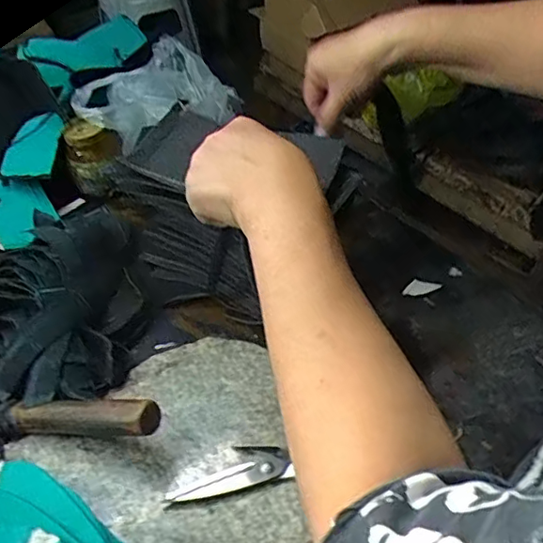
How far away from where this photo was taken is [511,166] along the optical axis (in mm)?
1128

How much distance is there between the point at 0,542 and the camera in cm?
35.4

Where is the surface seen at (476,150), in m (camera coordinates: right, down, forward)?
(0.417, -0.245, 1.154)

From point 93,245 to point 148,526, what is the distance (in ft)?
1.087

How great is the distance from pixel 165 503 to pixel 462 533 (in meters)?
0.319

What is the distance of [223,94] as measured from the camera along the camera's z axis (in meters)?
0.782

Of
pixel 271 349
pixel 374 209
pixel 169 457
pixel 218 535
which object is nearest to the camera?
pixel 271 349

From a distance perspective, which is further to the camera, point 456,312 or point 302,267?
point 456,312

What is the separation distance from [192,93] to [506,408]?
52.8 centimetres

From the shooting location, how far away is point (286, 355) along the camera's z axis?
0.289 metres

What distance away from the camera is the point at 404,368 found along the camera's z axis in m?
0.271

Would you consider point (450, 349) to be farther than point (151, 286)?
No

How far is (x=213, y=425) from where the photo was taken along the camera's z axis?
0.481m

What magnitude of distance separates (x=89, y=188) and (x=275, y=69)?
978 mm

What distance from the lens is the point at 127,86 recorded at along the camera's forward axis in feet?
2.255

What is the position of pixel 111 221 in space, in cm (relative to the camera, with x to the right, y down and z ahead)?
(-20.3, -6.4, 71.9)

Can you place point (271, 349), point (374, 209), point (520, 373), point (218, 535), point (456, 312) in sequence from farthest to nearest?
1. point (374, 209)
2. point (456, 312)
3. point (520, 373)
4. point (218, 535)
5. point (271, 349)

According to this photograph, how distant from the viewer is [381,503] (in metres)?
0.201

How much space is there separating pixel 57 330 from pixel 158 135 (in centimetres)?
19.8

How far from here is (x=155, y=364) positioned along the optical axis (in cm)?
52.8

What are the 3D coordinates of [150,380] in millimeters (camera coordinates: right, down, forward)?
(-110, 100, 517)

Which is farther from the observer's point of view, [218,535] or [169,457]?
[169,457]

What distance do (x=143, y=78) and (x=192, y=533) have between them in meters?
0.546
